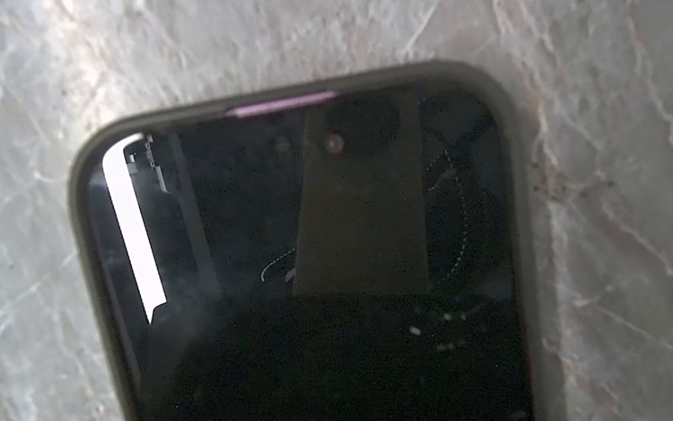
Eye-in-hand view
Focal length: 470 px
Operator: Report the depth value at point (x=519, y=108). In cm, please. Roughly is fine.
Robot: 8 centimeters
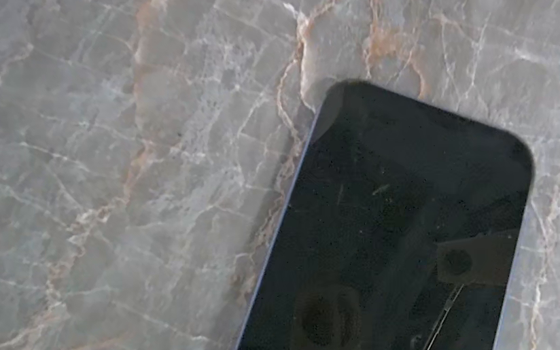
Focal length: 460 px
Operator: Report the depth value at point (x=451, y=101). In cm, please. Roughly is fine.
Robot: 15 centimeters
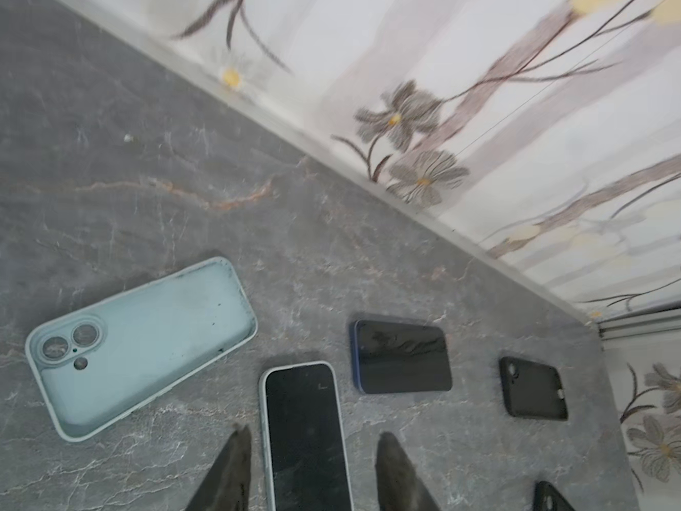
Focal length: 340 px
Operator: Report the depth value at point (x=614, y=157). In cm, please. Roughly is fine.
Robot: 45 centimeters
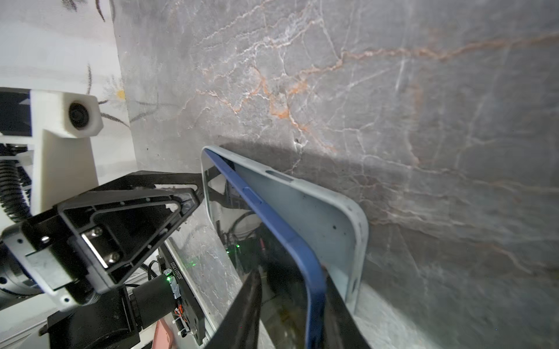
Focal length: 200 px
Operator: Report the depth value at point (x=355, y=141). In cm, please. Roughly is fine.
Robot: 9 centimeters
